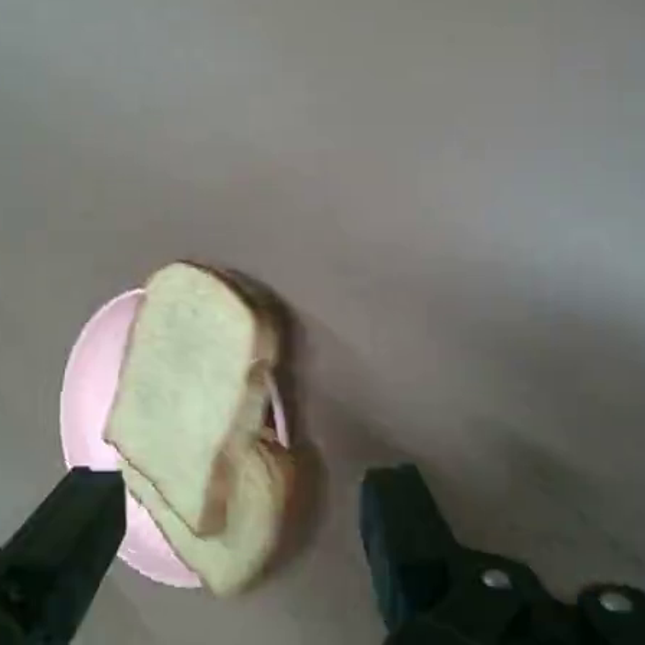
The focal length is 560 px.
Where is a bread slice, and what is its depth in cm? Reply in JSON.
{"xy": [202, 349], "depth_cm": 32.5}
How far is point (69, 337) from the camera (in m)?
0.460
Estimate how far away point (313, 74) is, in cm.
34.3
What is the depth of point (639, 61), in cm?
25.5
